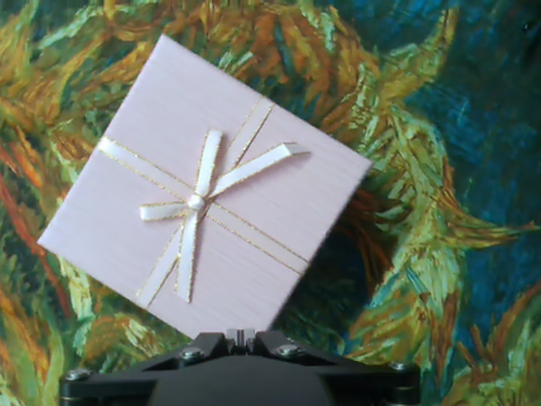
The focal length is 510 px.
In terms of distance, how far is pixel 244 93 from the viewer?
303 mm

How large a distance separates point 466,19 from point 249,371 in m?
0.346

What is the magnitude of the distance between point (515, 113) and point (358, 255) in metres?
0.153

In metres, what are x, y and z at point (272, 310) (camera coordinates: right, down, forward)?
(0.001, 0.065, 0.307)

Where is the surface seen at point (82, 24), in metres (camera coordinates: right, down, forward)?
(-0.139, -0.132, 0.372)

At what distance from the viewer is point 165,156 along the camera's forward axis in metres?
0.305

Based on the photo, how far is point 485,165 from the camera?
37.9 centimetres

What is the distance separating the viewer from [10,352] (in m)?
0.381

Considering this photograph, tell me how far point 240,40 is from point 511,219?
0.237 meters

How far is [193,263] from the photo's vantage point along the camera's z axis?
0.306 m

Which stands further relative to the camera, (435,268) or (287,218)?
(435,268)

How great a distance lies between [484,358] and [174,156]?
0.883ft

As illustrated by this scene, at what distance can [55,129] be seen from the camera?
374 mm

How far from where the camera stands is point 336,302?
381 mm

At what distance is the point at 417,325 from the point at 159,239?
20.3 cm

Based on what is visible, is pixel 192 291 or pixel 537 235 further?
pixel 537 235

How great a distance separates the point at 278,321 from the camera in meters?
0.380

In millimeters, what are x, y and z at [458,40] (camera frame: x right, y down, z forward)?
(136, -118, 376)

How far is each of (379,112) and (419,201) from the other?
0.236ft

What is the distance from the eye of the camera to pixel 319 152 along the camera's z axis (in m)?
0.305

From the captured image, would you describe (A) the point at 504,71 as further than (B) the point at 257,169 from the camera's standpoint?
Yes
